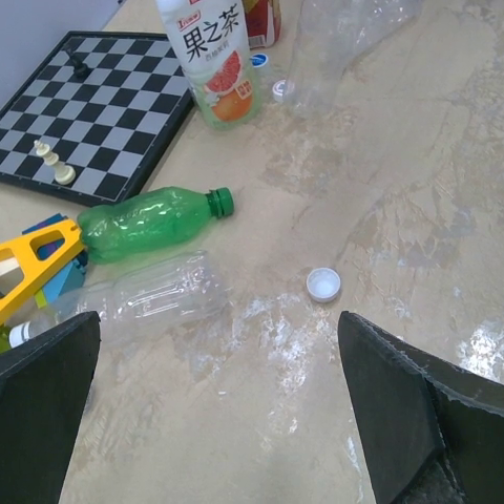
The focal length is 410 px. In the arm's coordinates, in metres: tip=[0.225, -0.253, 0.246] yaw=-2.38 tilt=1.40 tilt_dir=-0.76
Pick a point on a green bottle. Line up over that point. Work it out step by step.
Green bottle: at (156, 219)
Spot straight below the gripper: (296, 425)
Gap right in the image ~ -0.121 m
Gap up in the image ~ 0.190 m
Image right, in the arm's axes = (cos(yaw), sin(yaw)) = (cos(-2.38), sin(-2.38)) = (-0.724, -0.690)
Image up, in the arm's axes = (-sin(yaw), cos(yaw)) = (0.690, -0.724)
Move = gap right * image right + gap up * image up = -0.121 * (-0.724, -0.690) + 0.190 * (0.690, -0.724) = (0.219, -0.054) m
New position = tip + move = (0.225, -0.253) + (0.219, -0.054) = (0.444, -0.307) m
Distance to move = sqrt(0.219**2 + (-0.054)**2) = 0.226 m
Lined up already (within 0.02 m)? 0.226 >= 0.02, so no
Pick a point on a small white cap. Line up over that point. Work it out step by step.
Small white cap: at (322, 282)
Spot straight below the gripper: (296, 425)
Gap right in the image ~ 0.035 m
Gap up in the image ~ 0.123 m
Image right, in the arm's axes = (cos(yaw), sin(yaw)) = (cos(-2.38), sin(-2.38)) = (-0.724, -0.690)
Image up, in the arm's axes = (-sin(yaw), cos(yaw)) = (0.690, -0.724)
Move = gap right * image right + gap up * image up = 0.035 * (-0.724, -0.690) + 0.123 * (0.690, -0.724) = (0.060, -0.113) m
New position = tip + move = (0.225, -0.253) + (0.060, -0.113) = (0.285, -0.366) m
Distance to move = sqrt(0.060**2 + (-0.113)**2) = 0.128 m
Lined up already (within 0.02 m)? 0.128 >= 0.02, so no
